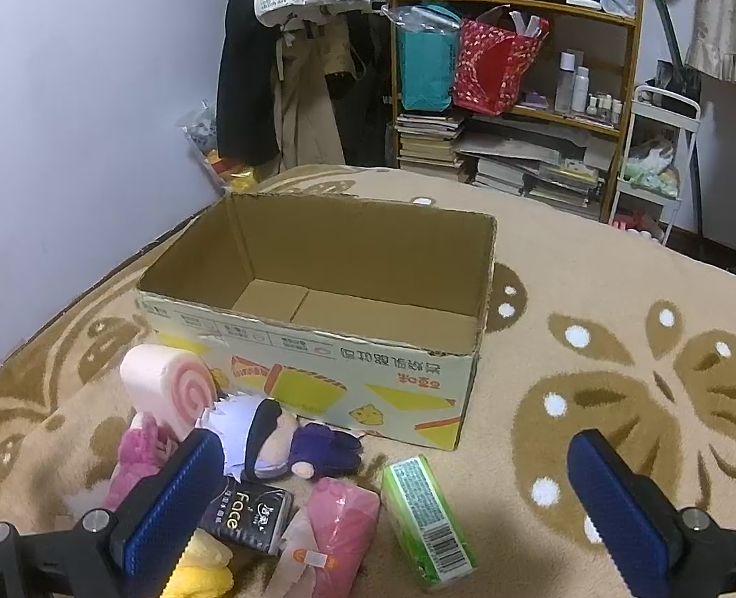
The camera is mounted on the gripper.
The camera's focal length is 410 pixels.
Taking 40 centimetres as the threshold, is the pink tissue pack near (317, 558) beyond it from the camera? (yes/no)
no
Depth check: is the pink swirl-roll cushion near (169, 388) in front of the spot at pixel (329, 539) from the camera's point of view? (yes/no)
no
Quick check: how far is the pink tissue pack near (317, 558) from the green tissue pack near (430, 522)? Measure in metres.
0.075 metres
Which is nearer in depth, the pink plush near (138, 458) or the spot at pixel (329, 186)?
the pink plush near (138, 458)
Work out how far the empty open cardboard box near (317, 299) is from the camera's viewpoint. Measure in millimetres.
402 millimetres
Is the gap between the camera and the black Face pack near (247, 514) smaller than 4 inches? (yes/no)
no
